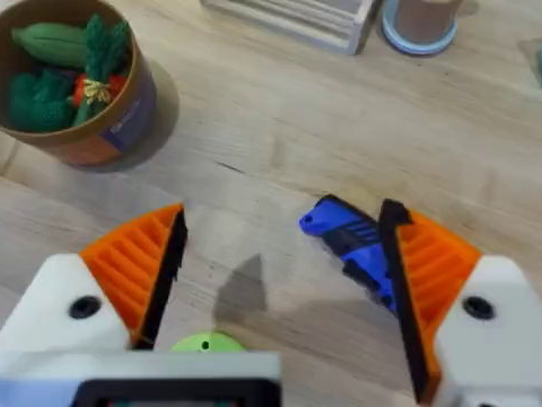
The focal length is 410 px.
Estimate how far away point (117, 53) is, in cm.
33.8
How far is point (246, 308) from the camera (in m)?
0.371
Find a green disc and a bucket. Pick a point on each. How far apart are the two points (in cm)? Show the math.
Green disc: at (213, 340), depth ~ 34.6 cm
Bucket: at (88, 145), depth ~ 34.8 cm
Offset in the image plane ~ 19.6 cm
Depth offset = 34.8 - 34.6 = 0.2 cm
Straight-line distance = sqrt(offset in the image plane**2 + depth offset**2) = sqrt(19.6**2 + 0.2**2) = 19.6 cm
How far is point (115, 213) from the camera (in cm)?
39.9
